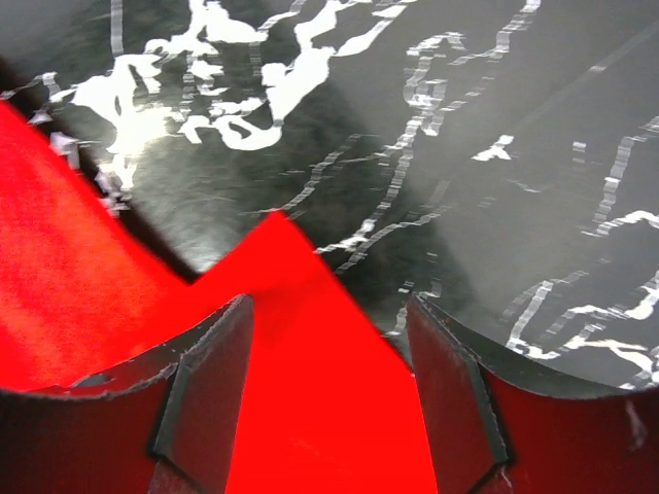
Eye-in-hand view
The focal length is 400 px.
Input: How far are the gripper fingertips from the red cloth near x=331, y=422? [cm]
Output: roughly 6.0 centimeters
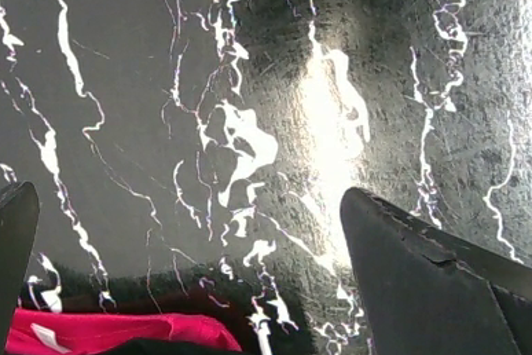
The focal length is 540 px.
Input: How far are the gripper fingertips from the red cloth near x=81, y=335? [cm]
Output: roughly 23.9 centimeters
